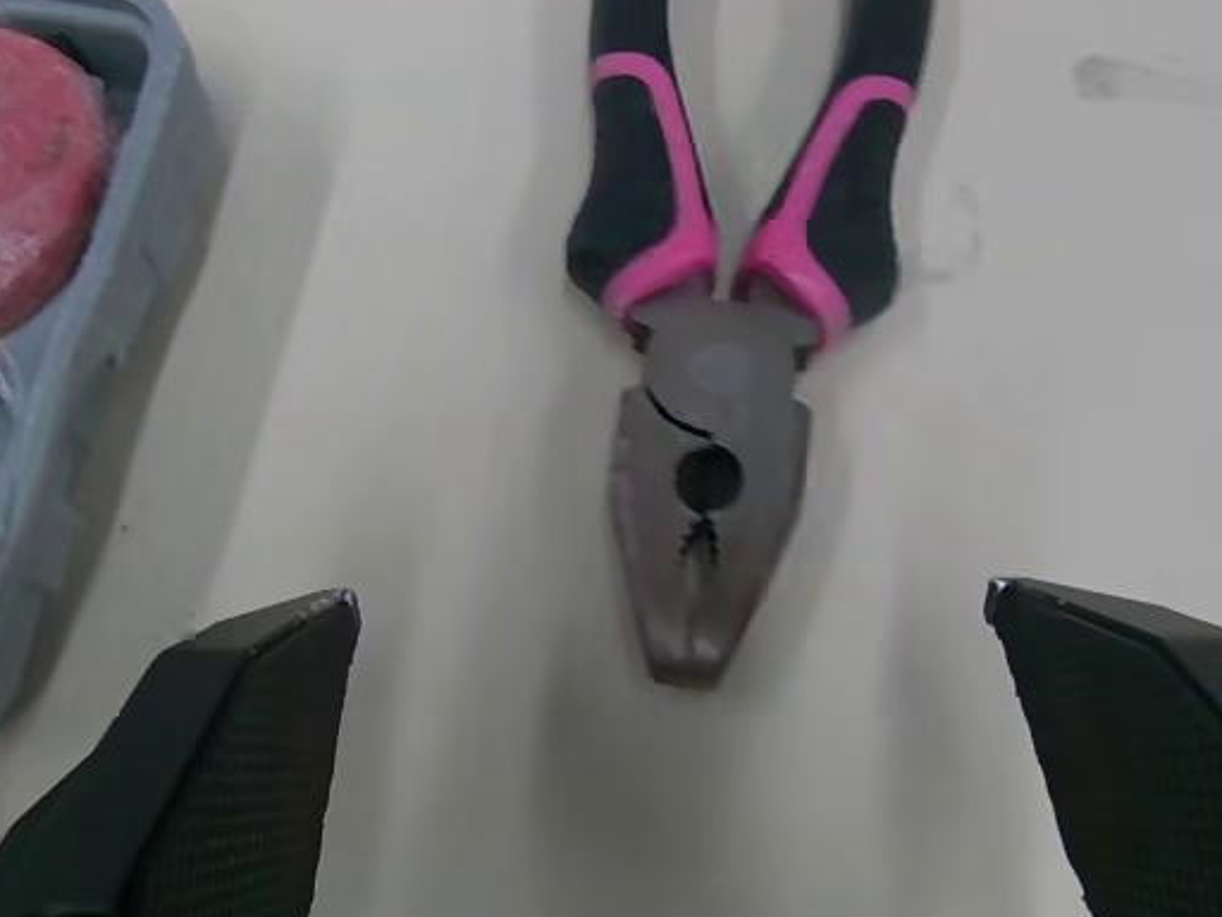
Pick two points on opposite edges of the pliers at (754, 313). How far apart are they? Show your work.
True size ≈ 4.0 cm
Edge pixels: (588, 295), (853, 324)
Size in pixels = √((853 - 588)² + (324 - 295)²) = 267 px
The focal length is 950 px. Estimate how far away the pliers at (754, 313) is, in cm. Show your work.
Depth = focal length · true size / size in pixels = 950 · 4.0 / 267 = 14.2 cm
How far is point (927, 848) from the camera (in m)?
0.123
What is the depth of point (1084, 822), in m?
0.084
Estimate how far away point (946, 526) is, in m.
0.137
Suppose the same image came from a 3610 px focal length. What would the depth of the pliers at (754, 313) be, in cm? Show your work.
Depth = focal length · true size / size in pixels = 3610 · 4.0 / 267 = 54.1 cm
